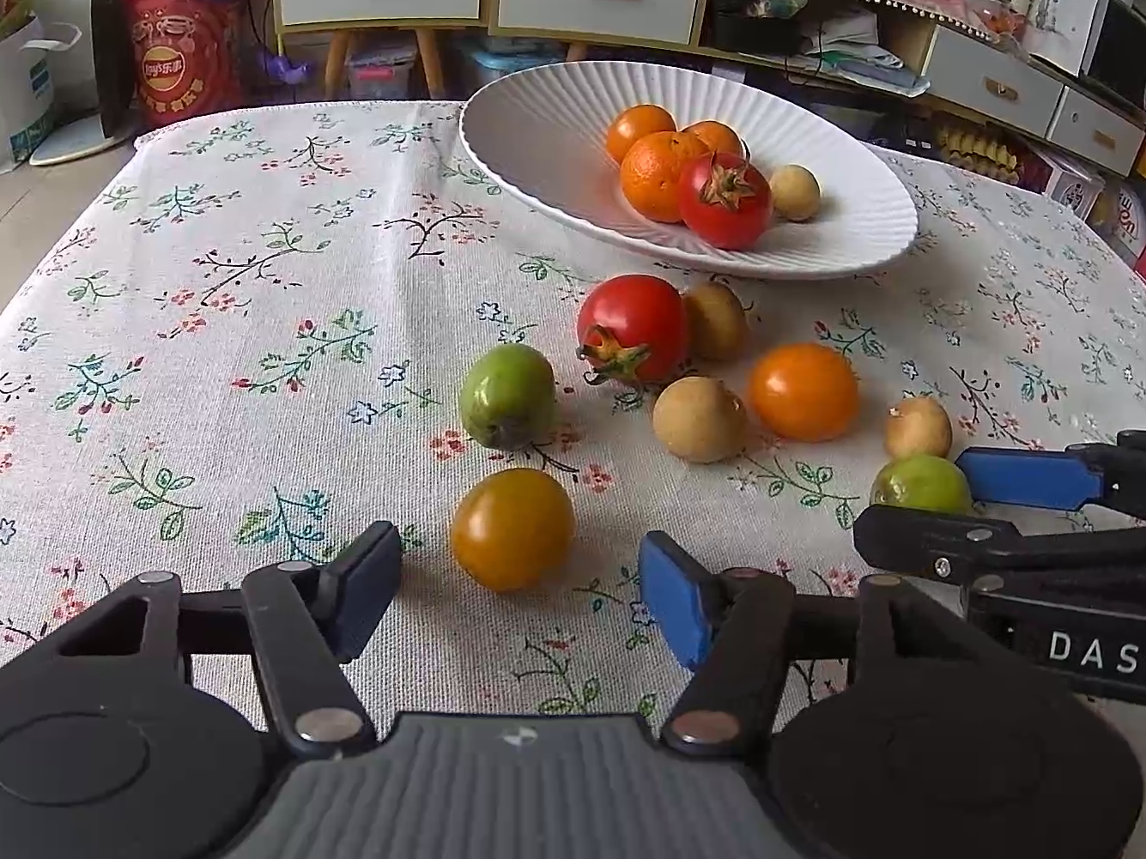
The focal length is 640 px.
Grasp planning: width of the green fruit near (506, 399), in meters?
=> 0.028 meters
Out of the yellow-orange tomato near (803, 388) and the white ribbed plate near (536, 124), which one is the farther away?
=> the white ribbed plate
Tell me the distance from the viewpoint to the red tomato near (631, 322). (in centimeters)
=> 19.5 centimeters
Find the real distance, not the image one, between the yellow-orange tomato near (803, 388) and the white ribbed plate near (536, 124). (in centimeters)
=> 18.4 centimeters
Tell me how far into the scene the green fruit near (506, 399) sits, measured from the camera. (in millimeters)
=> 178 millimeters
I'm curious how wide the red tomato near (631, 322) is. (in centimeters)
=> 3.6 centimeters
